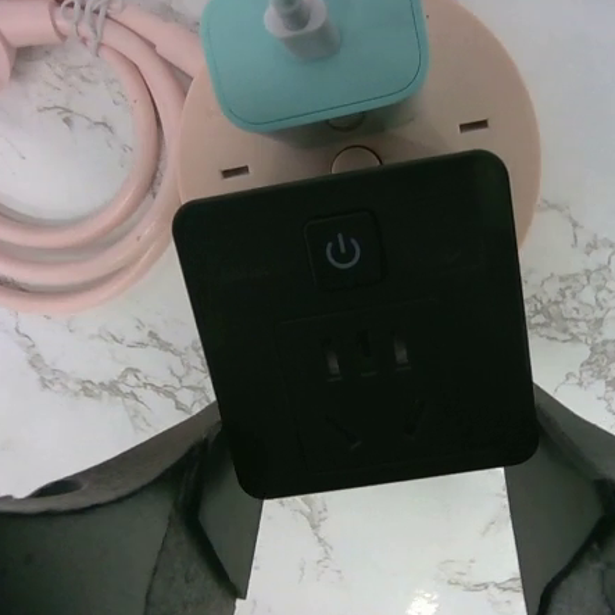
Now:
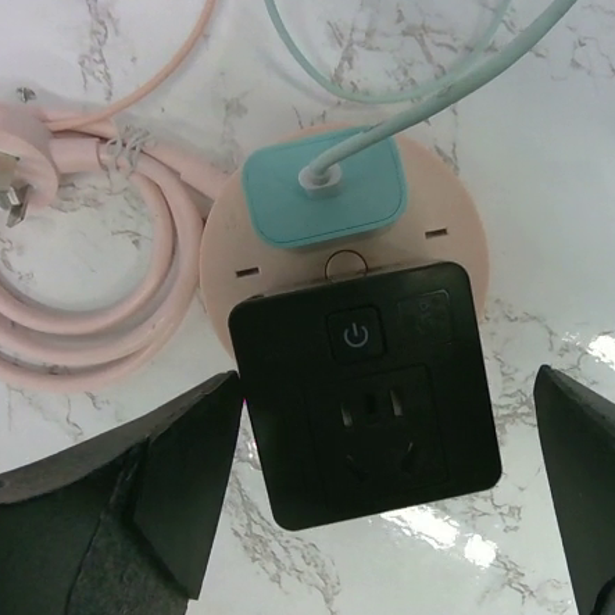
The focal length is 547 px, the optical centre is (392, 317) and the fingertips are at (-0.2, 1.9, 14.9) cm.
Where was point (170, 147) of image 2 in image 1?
[140, 10]
